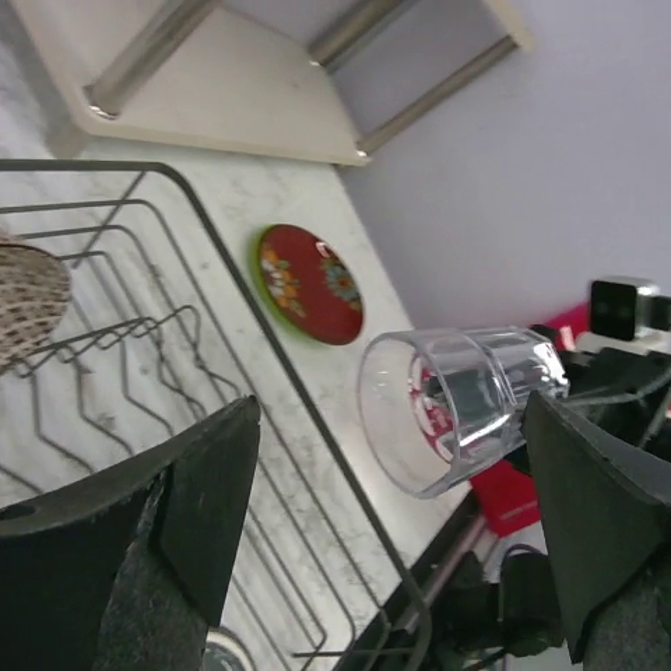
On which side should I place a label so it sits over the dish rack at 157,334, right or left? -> left
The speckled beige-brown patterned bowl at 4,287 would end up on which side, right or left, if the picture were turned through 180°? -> right
